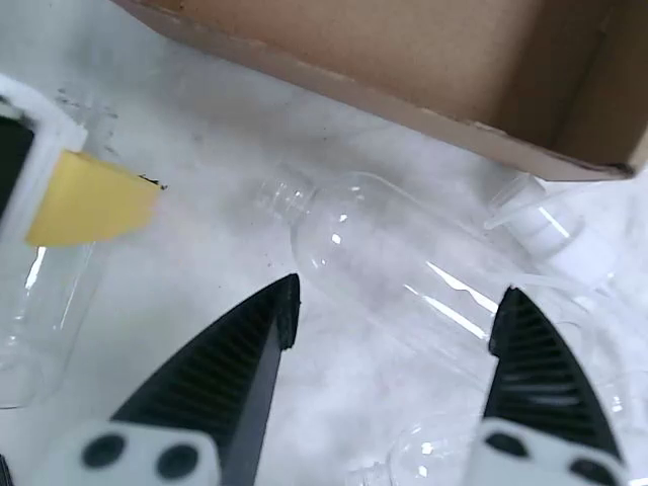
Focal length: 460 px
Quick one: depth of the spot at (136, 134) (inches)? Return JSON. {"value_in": 7.7}
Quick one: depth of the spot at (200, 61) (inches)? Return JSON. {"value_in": 7.5}
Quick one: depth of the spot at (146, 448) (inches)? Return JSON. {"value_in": 2.8}
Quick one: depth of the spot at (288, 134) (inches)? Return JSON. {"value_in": 7.5}
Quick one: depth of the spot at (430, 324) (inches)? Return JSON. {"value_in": 7.5}
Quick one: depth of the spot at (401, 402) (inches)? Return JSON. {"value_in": 7.6}
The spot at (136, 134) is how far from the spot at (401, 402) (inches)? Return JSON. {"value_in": 6.3}
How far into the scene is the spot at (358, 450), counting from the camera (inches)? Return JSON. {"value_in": 7.7}
